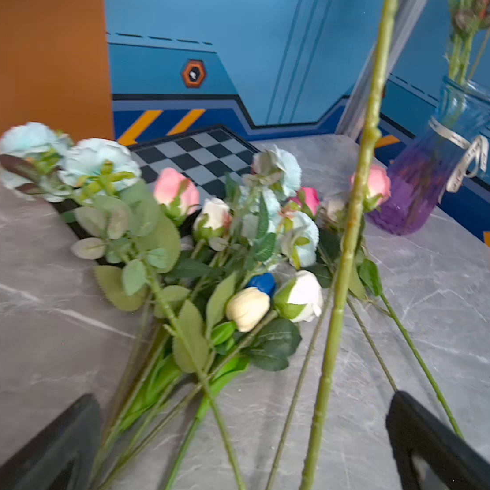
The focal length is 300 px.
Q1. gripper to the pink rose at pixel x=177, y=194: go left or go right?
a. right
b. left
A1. b

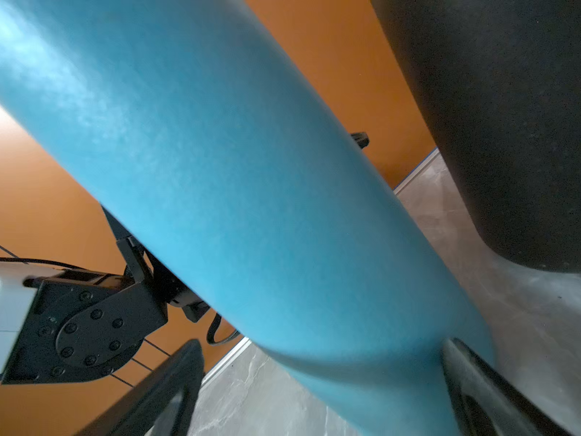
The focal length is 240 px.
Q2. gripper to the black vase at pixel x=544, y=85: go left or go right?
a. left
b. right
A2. b

